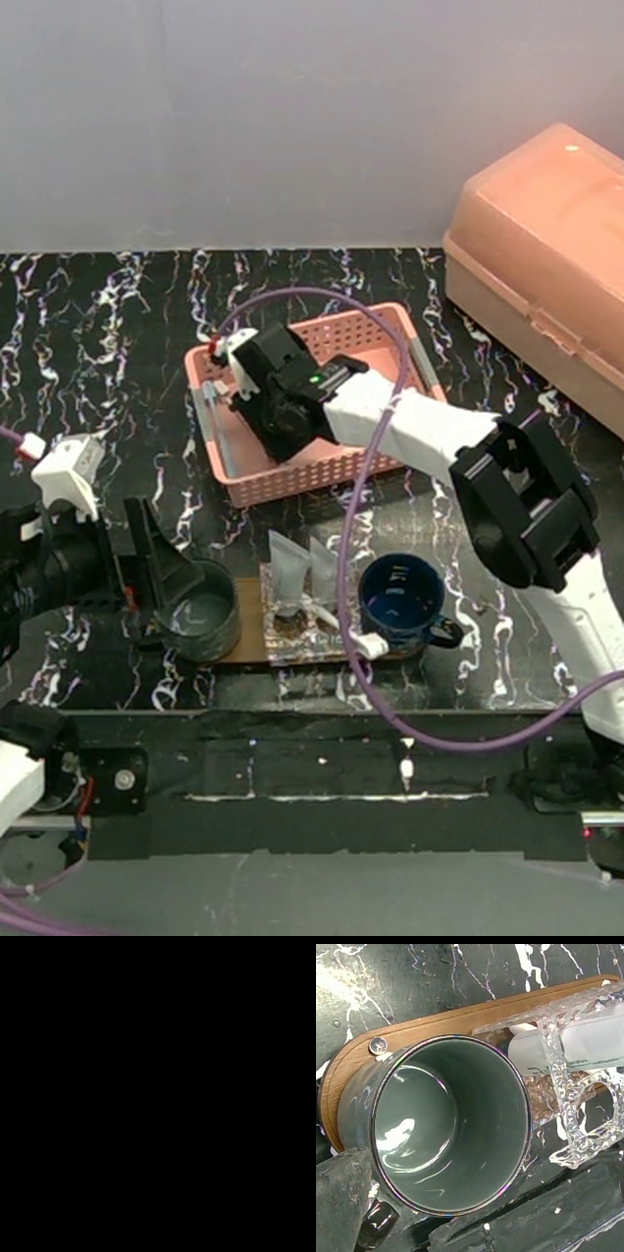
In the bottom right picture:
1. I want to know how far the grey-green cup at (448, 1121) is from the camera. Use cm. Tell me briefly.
Along the camera's viewing axis, the grey-green cup at (448, 1121) is 29.5 cm out.
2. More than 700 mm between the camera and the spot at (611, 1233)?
no
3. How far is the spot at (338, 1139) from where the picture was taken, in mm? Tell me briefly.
Looking through the camera, the spot at (338, 1139) is about 271 mm away.
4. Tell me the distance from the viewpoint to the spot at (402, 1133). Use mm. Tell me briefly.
The camera is separated from the spot at (402, 1133) by 287 mm.
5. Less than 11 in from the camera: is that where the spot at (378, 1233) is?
yes
